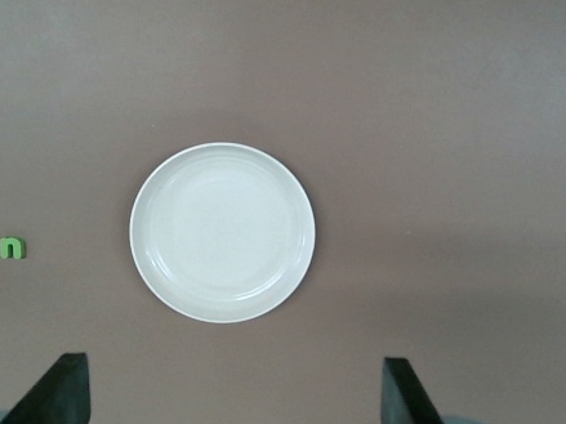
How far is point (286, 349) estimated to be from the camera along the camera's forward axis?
0.590 metres

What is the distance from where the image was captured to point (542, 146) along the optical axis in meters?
0.557

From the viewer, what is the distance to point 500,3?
527 mm

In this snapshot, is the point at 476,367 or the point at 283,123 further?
the point at 476,367

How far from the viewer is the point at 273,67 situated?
1.744 ft

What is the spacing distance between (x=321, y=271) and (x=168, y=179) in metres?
0.200

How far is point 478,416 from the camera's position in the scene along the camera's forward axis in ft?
2.010

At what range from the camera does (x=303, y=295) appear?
57.9cm

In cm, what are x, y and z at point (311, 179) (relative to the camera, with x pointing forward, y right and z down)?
(55.5, 3.1, -3.6)

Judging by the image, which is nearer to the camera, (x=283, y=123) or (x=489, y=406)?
(x=283, y=123)

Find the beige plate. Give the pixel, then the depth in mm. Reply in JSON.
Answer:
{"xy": [222, 232], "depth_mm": 556}

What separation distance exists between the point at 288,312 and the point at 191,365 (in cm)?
13.0

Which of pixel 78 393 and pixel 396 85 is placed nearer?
pixel 78 393

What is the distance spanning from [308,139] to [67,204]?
0.278 meters

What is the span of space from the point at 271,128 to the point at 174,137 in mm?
106

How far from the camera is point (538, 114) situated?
1.806 ft

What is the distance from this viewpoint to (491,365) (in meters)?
0.601

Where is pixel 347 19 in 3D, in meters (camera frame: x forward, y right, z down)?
(0.525, 0.069, -0.206)
